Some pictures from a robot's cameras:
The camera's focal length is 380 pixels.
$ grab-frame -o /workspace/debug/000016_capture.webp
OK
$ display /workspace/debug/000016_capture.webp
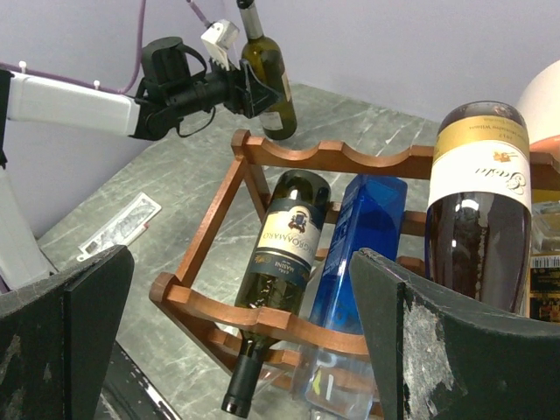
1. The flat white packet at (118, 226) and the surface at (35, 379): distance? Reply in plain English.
29.5 in or so.
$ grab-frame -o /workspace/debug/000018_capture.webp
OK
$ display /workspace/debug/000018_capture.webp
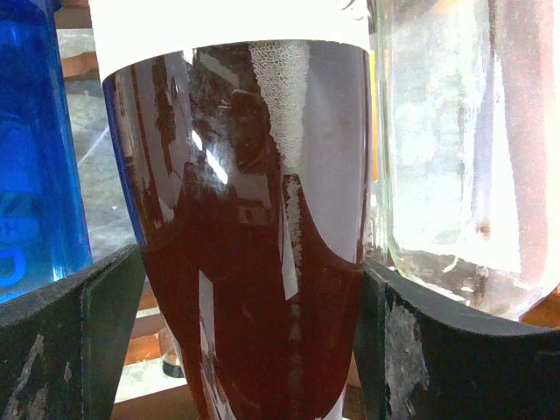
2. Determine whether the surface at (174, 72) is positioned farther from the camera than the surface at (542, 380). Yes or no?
yes
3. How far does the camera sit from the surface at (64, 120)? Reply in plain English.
It's 6.8 in away.
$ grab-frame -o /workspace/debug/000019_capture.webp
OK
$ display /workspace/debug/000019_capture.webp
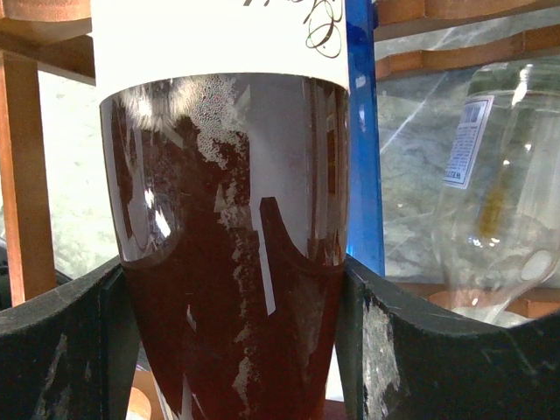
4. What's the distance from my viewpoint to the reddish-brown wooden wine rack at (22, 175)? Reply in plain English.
I'd estimate 8.0 in.
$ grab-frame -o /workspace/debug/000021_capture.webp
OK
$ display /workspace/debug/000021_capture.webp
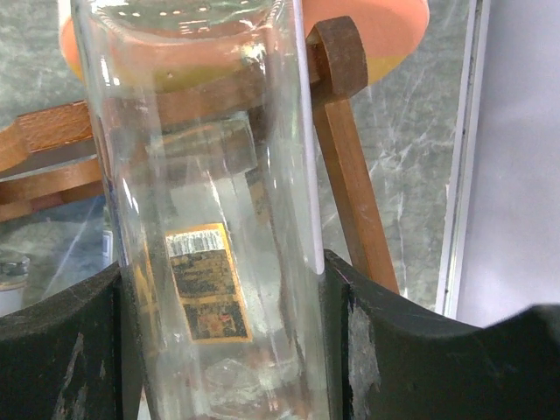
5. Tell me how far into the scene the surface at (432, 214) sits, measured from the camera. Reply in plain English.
Close to 17.8 in.
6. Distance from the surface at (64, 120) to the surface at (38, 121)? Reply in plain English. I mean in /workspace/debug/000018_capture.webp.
roughly 0.5 in
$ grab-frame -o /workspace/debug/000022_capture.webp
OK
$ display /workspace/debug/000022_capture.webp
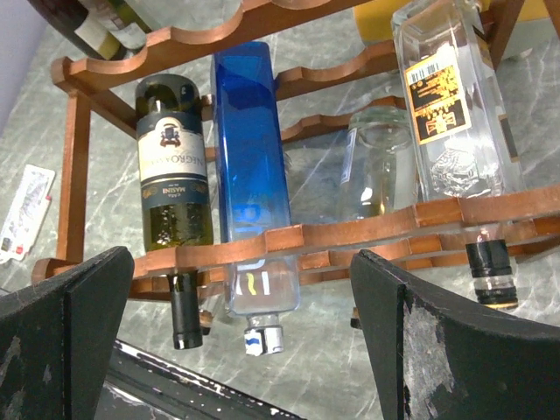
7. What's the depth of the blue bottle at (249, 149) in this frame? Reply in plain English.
It's about 14.0 in away.
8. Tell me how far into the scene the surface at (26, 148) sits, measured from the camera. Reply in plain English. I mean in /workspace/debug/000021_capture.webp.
Around 5.4 in.
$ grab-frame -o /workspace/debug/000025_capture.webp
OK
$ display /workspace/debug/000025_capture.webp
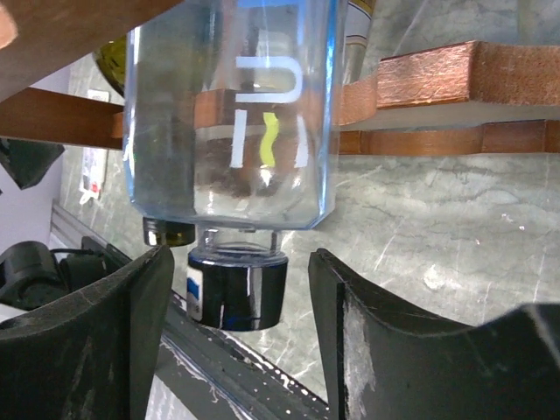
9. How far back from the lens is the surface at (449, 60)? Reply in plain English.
The surface at (449, 60) sits about 4.0 in away.
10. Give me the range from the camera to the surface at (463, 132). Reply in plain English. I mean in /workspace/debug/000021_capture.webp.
Maybe 18.4 in.
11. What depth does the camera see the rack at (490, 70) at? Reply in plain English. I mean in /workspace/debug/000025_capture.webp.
Its depth is about 3.9 in.
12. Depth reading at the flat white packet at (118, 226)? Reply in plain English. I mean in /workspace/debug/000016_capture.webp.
Close to 30.5 in.
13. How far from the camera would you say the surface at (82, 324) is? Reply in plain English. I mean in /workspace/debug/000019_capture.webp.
It's 3.5 in away.
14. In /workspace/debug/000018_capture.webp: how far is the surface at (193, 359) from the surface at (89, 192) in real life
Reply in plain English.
11.2 in or so.
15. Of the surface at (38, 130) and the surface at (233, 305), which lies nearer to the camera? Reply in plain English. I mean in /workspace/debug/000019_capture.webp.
The surface at (233, 305), it seems.
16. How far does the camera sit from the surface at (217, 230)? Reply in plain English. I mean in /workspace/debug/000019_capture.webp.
The surface at (217, 230) sits about 3.5 in away.
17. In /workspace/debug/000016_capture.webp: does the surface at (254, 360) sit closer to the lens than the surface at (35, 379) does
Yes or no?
no
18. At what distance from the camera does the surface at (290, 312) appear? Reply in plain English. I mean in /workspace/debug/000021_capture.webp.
Somewhere near 4.7 in.
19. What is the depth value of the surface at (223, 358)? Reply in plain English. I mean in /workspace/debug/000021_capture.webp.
Its depth is about 4.4 in.
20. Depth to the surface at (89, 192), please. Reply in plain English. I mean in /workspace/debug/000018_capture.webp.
It's about 13.3 in away.
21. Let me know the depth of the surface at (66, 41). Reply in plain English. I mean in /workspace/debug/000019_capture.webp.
Around 8.9 in.
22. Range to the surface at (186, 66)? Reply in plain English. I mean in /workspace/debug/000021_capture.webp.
About 4.2 in from the camera.
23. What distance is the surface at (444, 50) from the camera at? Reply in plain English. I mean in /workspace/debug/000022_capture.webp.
It's 12.9 in away.
